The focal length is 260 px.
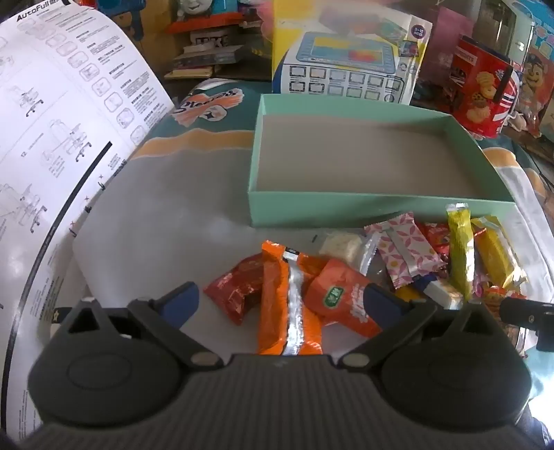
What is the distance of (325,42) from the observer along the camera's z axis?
404 mm

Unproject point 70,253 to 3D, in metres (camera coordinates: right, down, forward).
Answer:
(-0.303, 0.046, 0.280)

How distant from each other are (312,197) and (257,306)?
12.0cm

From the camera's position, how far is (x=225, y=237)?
0.947 ft

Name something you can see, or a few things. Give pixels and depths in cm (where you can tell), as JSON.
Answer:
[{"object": "large printed instruction sheet", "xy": [62, 145]}, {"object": "green badge", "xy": [333, 297], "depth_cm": 20.6}, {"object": "toy tablet carton", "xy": [346, 66], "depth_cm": 44.1}, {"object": "dark red packet", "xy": [238, 291], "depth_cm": 22.9}, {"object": "pale green box", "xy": [377, 211], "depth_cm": 27.5}]

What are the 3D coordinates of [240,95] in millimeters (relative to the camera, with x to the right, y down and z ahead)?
(-85, -277, 513)

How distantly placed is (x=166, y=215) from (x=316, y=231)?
0.188 m

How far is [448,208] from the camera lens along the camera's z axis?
0.723 ft

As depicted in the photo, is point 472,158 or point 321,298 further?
point 472,158

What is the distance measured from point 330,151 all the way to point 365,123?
120 millimetres

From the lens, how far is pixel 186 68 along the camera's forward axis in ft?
1.934

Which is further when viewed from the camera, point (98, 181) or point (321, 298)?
point (98, 181)

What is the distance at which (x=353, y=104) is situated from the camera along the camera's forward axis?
1.343 feet

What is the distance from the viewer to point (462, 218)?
218mm

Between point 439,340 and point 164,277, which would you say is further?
point 164,277

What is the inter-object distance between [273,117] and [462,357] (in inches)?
17.40

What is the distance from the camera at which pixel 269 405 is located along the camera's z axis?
44 millimetres

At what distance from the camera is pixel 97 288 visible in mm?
237
